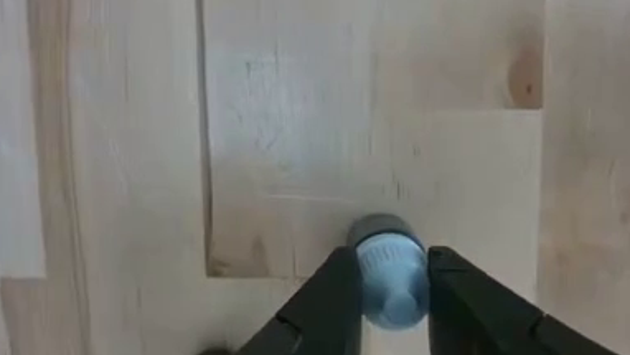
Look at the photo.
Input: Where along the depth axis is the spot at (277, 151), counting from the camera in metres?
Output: 0.140
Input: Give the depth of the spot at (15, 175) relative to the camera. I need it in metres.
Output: 0.147
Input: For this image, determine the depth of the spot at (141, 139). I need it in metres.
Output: 0.143
